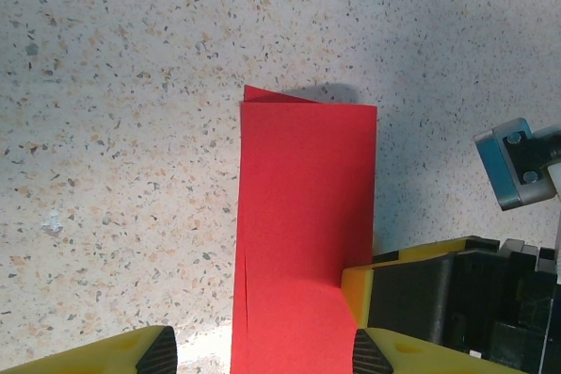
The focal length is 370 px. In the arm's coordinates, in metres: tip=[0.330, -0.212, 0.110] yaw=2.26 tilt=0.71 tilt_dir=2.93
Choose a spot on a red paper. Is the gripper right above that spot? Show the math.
Red paper: pixel (304, 228)
Spot straight below the gripper: (150, 270)
Gap right in the picture ≈ 0.090 m
Gap up in the picture ≈ 0.015 m
Picture right, in the arm's axes = (cos(yaw), sin(yaw)) = (cos(2.26), sin(2.26)) = (-0.636, 0.772)
Picture up, in the arm's axes = (-sin(yaw), cos(yaw)) = (-0.772, -0.636)
Move = gap right × picture right + gap up × picture up = 0.090 × (-0.636, 0.772) + 0.015 × (-0.772, -0.636) = (-0.069, 0.060) m
Target = tip + move = (0.330, -0.212) + (-0.069, 0.060) = (0.261, -0.152) m
Length of the move = √((-0.069)² + 0.060²) = 0.091 m
Lined up (within 0.02 m)? 0.091 ≥ 0.02, so no
